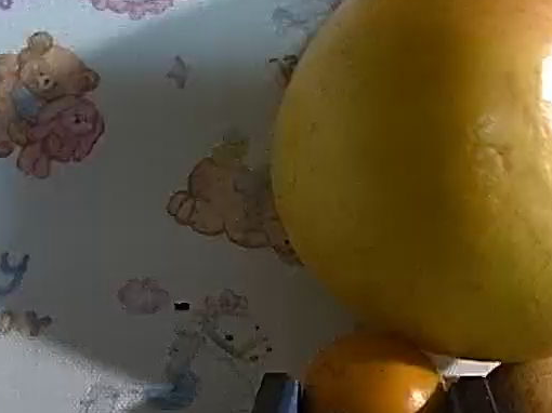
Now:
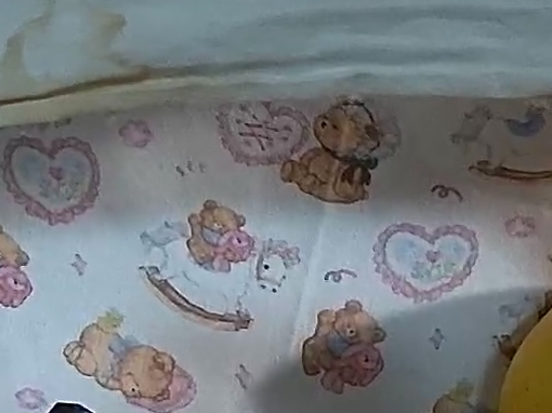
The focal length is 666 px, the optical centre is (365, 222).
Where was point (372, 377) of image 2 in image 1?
[90, 146]
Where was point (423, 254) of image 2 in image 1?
out of view
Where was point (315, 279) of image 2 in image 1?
out of view
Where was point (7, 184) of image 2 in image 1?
out of view
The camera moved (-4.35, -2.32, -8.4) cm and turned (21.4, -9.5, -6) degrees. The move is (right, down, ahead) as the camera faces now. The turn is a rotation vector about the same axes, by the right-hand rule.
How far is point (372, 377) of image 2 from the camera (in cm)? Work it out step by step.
In image 1: (90, 146)
Lens distortion: too large to triangulate
Depth ≈ 23.8 cm
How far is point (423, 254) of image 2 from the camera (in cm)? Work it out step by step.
In image 1: out of view, so can't triangulate
Depth ≈ 22.9 cm
